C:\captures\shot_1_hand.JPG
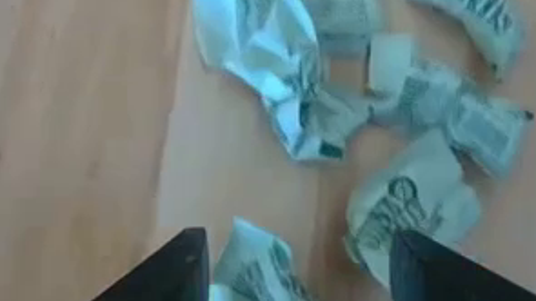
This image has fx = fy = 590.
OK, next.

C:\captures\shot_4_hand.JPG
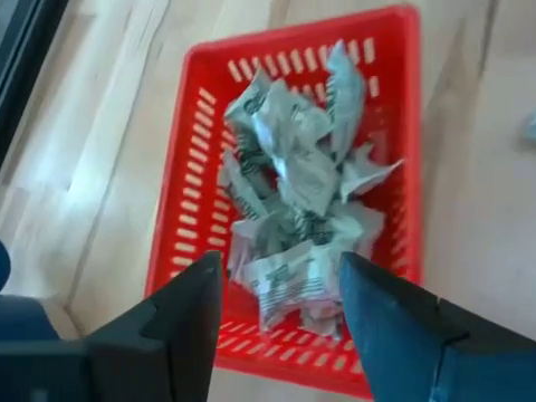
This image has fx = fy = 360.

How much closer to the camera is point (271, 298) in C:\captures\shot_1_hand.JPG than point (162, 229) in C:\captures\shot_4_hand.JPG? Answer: 25 millimetres
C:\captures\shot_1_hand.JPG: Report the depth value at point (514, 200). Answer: 184 millimetres
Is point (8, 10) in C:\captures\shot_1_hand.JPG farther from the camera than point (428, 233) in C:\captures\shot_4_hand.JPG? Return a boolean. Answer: False
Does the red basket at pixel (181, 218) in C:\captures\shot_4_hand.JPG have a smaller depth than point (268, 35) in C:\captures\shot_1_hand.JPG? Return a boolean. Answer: False
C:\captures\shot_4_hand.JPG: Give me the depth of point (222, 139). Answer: 202 millimetres
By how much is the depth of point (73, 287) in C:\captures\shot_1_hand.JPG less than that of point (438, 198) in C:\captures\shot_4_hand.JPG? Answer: 40 millimetres
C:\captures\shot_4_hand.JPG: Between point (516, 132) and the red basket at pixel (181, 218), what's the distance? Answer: 167 millimetres
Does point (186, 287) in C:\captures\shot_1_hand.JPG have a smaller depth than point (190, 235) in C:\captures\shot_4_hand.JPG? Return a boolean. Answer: True
